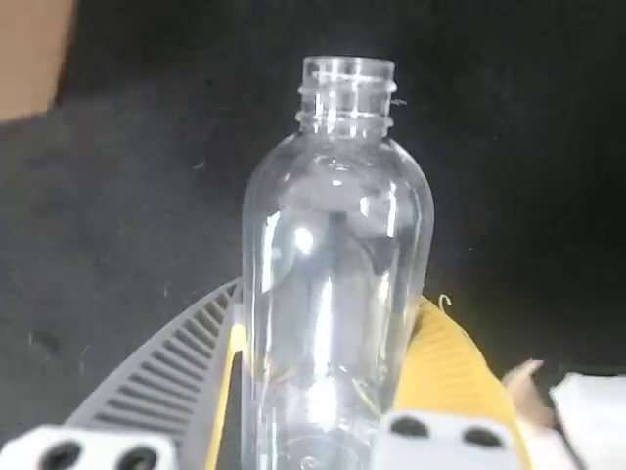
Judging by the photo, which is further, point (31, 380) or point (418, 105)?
point (31, 380)

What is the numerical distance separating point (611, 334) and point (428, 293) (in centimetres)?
6.1

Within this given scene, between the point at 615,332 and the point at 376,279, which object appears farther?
the point at 615,332

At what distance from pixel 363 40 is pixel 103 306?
0.129 meters

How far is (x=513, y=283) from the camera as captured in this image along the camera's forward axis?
0.145 metres

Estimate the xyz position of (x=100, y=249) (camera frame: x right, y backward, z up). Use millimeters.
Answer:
(-71, -158, -7)

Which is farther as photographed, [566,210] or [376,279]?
[566,210]

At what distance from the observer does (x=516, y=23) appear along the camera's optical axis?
0.119 metres

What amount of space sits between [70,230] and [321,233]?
10.3cm

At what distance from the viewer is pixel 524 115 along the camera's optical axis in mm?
127

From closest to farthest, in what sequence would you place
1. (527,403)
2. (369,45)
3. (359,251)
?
(359,251)
(369,45)
(527,403)

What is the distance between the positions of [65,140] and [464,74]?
0.125 meters

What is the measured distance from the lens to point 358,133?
0.330 feet

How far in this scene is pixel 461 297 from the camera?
0.486ft

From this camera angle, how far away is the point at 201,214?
0.149 m

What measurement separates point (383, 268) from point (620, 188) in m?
0.084

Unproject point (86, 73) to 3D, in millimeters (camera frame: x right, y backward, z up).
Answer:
(-66, -138, 48)

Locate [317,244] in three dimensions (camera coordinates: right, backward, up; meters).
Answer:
(0.004, -0.099, -0.003)

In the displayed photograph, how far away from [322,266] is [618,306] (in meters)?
0.108

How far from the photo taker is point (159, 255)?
0.511 ft

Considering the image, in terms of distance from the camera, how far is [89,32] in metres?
0.133

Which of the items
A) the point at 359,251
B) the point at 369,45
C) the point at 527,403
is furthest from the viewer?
the point at 527,403

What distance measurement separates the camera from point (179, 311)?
16.3 cm
